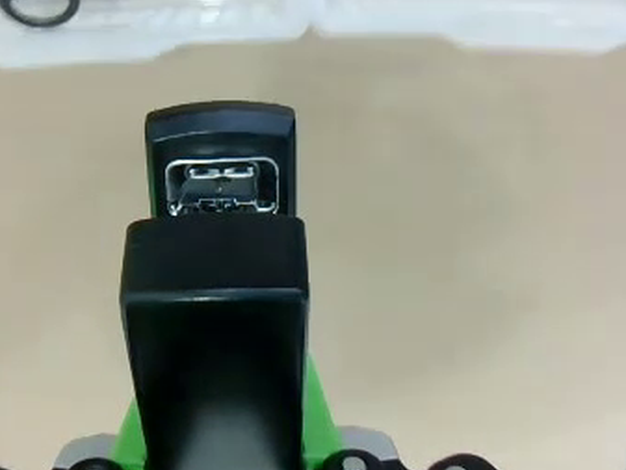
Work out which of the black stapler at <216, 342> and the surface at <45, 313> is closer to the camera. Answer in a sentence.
Measured from the camera, the closer of the black stapler at <216, 342> and the surface at <45, 313> is the black stapler at <216, 342>.
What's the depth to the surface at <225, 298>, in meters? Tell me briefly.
The camera is separated from the surface at <225, 298> by 0.090m.
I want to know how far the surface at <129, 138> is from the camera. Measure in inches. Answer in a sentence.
The range from the camera to the surface at <129, 138> is 14.9in.
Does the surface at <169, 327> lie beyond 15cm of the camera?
no
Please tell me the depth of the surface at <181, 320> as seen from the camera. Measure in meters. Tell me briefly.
The surface at <181, 320> appears at a camera distance of 0.091m.
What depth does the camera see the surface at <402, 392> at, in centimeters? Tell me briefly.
The camera is separated from the surface at <402, 392> by 45.8cm.
